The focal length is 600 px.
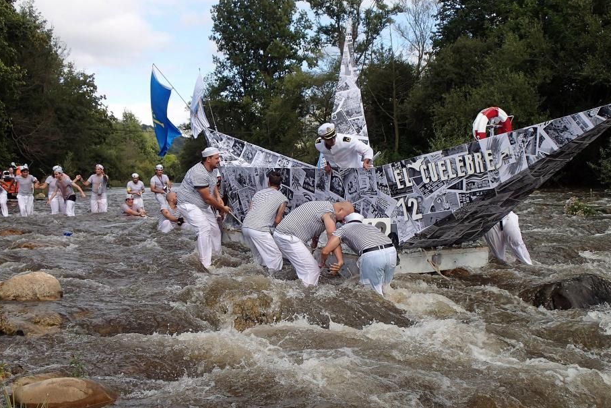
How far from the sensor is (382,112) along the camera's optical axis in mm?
41594

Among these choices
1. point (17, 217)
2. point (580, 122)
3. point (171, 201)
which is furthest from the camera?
point (17, 217)

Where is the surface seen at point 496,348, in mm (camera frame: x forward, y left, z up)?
(6549, -2085, -1584)

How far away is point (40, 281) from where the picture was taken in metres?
8.28

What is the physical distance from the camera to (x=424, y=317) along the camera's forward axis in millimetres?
7748

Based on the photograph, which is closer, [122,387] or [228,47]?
[122,387]

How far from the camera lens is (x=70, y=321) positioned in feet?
23.7

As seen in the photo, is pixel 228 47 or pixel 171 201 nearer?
pixel 171 201

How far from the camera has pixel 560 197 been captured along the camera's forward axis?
24403mm

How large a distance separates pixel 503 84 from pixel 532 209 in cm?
1050

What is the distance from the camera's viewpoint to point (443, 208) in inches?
347

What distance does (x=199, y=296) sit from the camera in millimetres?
8413

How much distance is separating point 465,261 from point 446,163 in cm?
236

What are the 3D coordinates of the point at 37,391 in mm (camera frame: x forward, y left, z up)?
(4806, 2148, -1500)

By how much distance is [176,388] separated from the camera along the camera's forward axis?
17.9ft

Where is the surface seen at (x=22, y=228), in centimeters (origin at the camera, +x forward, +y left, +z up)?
(1688, 797, -68)

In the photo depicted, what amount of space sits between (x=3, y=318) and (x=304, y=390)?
3.83m

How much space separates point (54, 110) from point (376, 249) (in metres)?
42.3

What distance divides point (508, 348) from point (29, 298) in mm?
6086

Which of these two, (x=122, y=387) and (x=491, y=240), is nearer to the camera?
(x=122, y=387)

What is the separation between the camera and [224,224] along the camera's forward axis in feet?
46.5

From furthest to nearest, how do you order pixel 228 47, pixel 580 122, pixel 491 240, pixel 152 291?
pixel 228 47
pixel 491 240
pixel 152 291
pixel 580 122

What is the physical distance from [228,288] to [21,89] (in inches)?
1522
